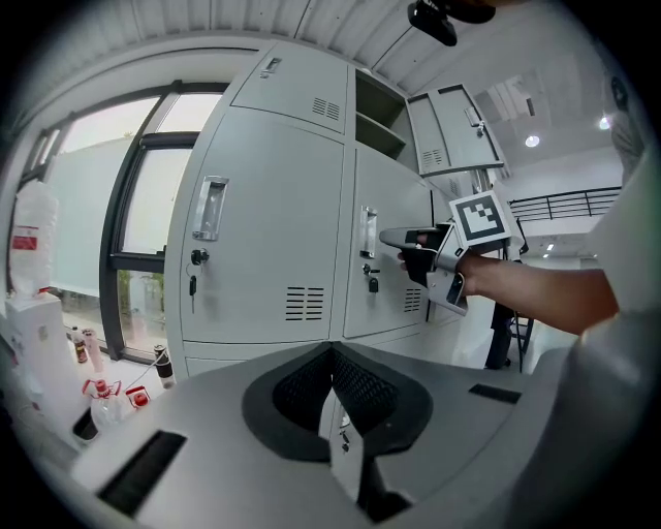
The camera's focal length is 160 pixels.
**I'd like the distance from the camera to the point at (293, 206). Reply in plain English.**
Roughly 26.0cm.

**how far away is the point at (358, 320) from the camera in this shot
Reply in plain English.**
The camera is 31.4cm from the point at (358, 320).

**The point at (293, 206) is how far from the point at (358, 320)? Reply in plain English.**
25.9cm

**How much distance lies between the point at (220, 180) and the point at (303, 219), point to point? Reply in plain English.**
It's about 15.8cm.

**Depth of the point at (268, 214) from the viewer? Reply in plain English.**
Somewhere near 24.3cm.

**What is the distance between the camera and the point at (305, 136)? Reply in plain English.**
That's 26.5cm.

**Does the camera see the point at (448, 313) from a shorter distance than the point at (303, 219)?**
No

